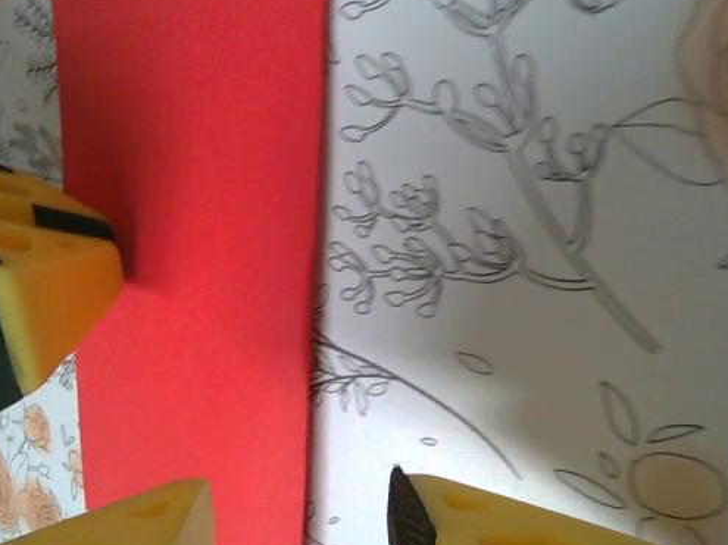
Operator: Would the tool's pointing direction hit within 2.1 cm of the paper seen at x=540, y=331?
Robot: no
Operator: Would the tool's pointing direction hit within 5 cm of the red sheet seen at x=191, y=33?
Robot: no
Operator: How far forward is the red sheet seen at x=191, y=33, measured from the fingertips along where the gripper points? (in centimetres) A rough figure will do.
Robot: around 8 cm
